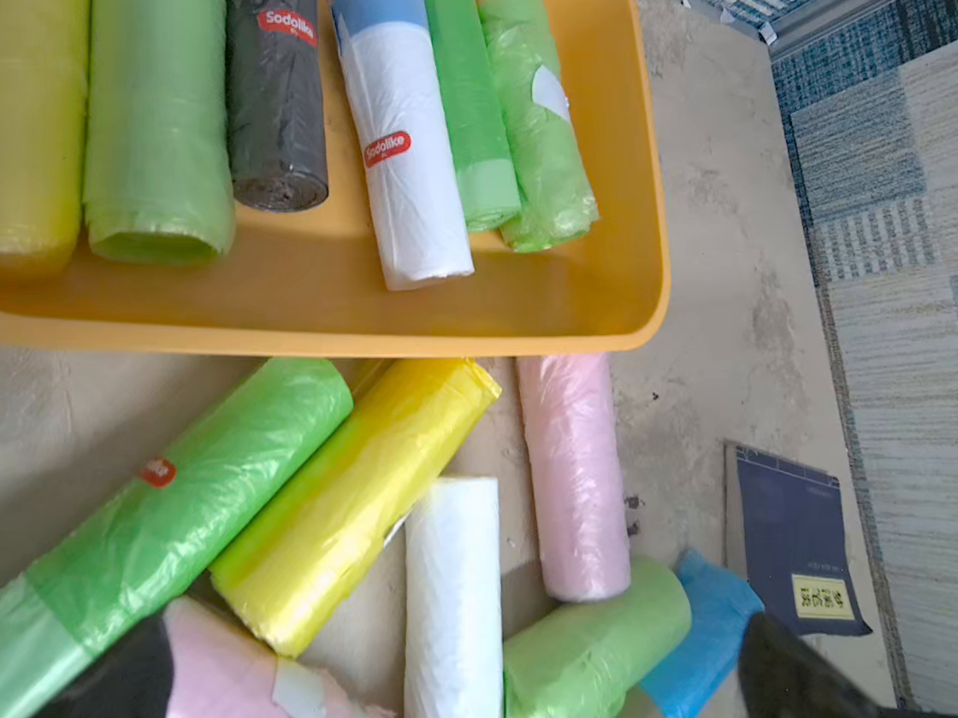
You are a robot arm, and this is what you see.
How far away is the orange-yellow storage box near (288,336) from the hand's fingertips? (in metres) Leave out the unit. 0.12
